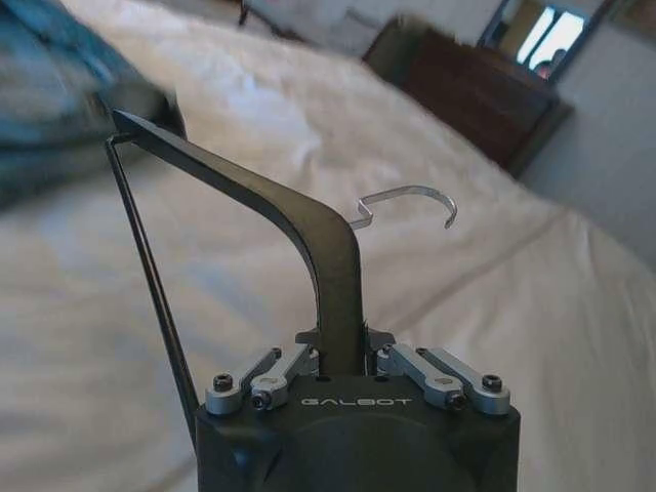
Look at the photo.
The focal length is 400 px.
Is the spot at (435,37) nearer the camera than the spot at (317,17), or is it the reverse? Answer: The spot at (435,37)
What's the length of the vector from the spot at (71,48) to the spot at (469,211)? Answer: About 83.7 centimetres
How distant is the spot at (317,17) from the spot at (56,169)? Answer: About 436.4 centimetres
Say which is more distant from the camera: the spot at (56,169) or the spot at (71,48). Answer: The spot at (71,48)
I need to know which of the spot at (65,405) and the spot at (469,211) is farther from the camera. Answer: The spot at (469,211)
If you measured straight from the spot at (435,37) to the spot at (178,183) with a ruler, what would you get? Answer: About 306.0 centimetres
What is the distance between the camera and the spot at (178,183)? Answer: About 56.5 centimetres
